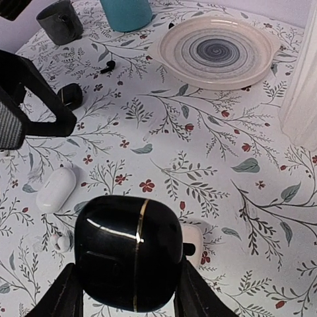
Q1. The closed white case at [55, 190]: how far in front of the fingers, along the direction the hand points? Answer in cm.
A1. Close to 16.6 cm.

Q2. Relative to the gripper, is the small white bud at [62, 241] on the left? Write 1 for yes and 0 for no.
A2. 1

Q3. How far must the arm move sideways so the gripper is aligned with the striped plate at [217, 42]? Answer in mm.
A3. That's 155 mm to the right.

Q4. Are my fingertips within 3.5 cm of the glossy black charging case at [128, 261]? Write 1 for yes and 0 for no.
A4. 1

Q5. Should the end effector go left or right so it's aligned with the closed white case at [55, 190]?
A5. The answer is left.

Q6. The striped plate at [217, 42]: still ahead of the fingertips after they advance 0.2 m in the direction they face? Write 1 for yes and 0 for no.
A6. 1

